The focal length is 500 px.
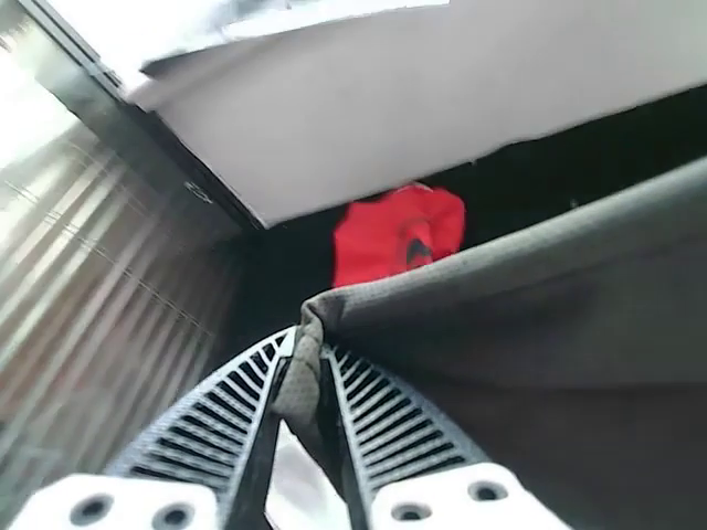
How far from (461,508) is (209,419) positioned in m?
0.047

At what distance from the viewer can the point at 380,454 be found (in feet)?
0.278

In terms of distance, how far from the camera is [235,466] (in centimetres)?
8.3

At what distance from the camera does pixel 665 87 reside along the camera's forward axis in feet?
1.635

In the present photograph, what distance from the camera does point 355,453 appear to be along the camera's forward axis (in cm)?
8.5

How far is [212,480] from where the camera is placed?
0.260 feet

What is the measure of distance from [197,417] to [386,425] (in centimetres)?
3.5

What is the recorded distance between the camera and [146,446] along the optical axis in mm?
83

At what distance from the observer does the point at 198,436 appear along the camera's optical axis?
0.088 metres

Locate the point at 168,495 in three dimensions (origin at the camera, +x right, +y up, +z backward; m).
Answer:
(-0.024, -0.033, -0.070)

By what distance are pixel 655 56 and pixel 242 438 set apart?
1.782 ft

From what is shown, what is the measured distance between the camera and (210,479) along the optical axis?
7.9cm

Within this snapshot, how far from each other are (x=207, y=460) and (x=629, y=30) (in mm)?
527

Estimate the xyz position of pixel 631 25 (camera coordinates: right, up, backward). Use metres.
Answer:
(0.261, 0.209, -0.452)
